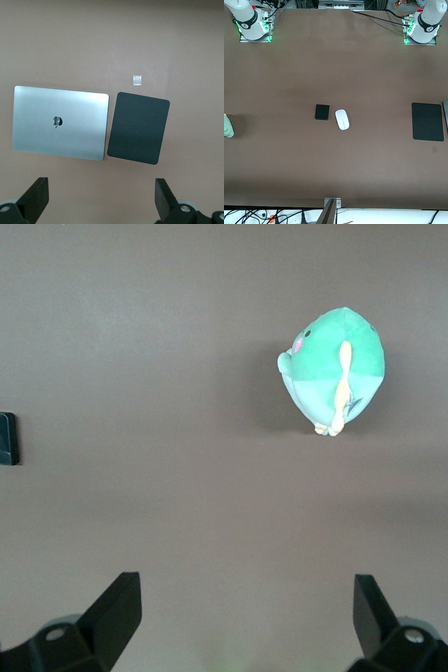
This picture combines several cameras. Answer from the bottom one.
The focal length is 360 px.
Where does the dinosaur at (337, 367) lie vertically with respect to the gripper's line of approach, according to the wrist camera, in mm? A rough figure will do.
Jog 120 millimetres up.
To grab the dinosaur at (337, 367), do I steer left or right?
From what I can see, right.
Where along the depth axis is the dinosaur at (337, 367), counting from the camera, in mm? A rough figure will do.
367 millimetres from the camera.
